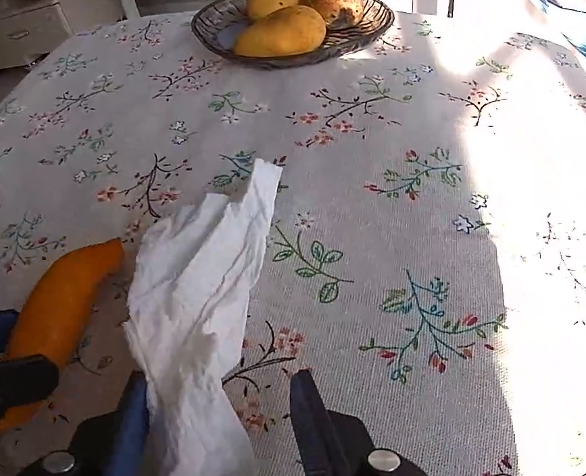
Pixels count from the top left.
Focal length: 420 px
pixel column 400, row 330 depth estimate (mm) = 142
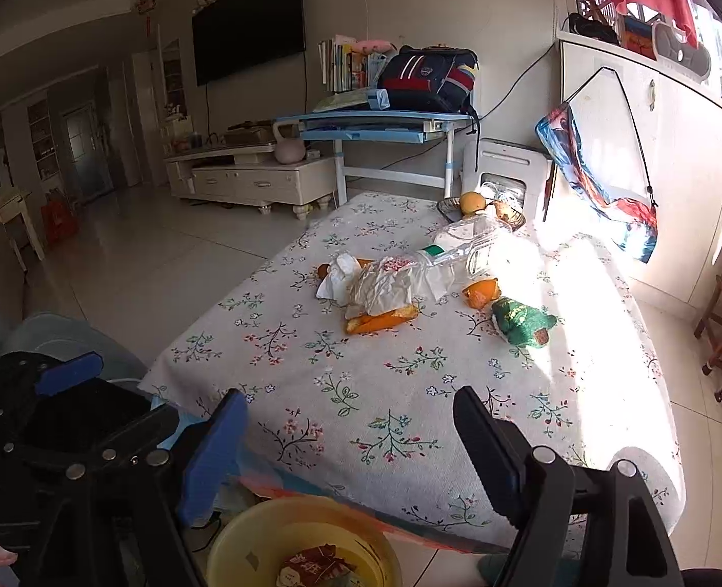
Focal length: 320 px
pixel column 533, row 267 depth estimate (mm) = 379
